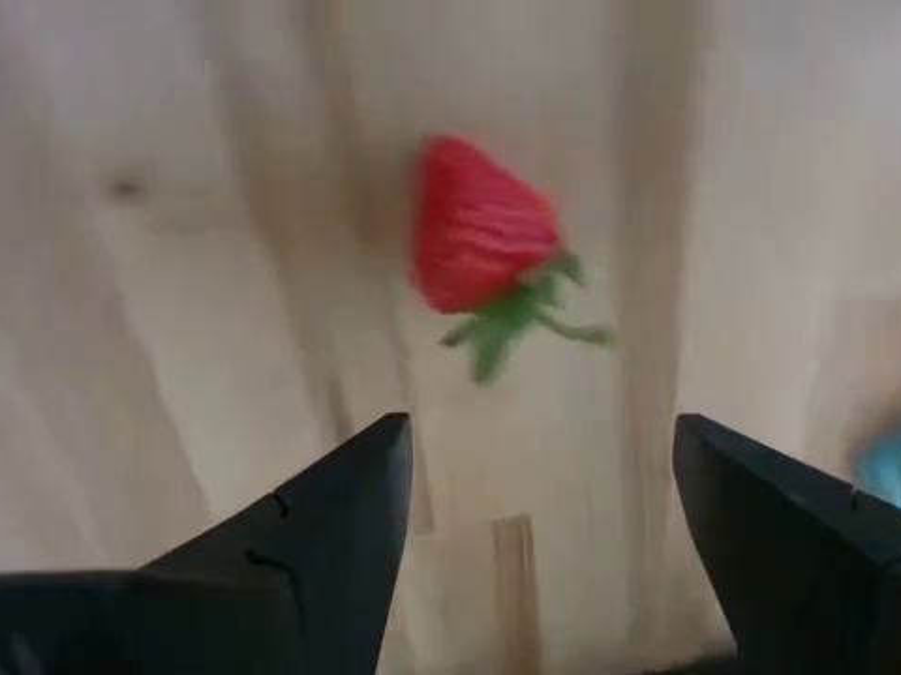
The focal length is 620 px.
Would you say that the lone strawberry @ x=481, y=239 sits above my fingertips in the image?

Yes.

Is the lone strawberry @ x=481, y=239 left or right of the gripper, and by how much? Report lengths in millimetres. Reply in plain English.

The lateral offset of the lone strawberry @ x=481, y=239 from the gripper fingertips is 15 mm to the left.

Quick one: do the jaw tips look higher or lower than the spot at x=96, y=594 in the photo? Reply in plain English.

In the photo, the jaw tips appear higher than the spot at x=96, y=594.

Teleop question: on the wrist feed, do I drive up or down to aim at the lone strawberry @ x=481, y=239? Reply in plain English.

To be aimed dead at the lone strawberry @ x=481, y=239, I should move in my camera view up.

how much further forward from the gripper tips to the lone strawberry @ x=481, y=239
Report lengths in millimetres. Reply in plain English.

The fingertips would come level with the lone strawberry @ x=481, y=239 after a forward move of 28 mm.

